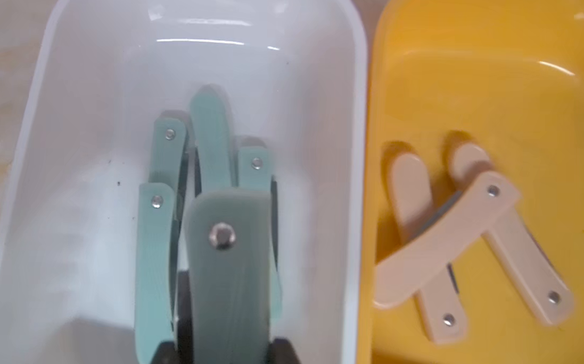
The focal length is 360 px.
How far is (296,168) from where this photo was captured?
0.227 metres

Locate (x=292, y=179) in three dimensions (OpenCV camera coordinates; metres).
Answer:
(-0.002, -0.002, 0.226)

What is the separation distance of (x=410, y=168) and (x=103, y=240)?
0.190 m

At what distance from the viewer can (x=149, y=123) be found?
0.220 m

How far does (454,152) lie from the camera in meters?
0.232

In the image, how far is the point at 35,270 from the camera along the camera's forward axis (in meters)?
0.166

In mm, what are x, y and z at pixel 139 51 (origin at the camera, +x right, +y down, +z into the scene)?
(-104, -84, 224)

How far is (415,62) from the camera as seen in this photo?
9.68 inches

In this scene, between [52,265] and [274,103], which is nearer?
[52,265]

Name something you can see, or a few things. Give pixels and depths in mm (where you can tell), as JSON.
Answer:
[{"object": "yellow box", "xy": [382, 74]}, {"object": "white box", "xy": [47, 74], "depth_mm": 159}, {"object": "mint knife", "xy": [222, 268], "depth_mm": 88}]

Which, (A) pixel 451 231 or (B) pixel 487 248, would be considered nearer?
(A) pixel 451 231

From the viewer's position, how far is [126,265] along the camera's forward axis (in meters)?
0.208

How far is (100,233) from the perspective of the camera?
20.8cm

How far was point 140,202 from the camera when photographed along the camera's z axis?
195 millimetres

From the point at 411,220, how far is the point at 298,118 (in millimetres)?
85

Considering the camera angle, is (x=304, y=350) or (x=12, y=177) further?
(x=304, y=350)

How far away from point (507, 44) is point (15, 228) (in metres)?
0.297

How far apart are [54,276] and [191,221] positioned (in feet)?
0.487
